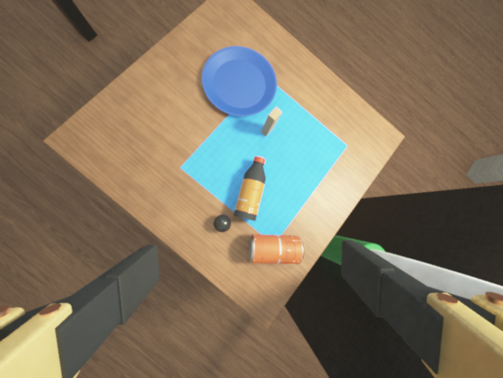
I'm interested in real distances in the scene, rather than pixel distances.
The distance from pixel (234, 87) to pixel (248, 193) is 30.4cm.
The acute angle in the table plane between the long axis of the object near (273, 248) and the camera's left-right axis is 3°.
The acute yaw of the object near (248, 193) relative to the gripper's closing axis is 74°.
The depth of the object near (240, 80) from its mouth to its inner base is 1.2cm.
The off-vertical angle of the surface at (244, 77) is 90°.
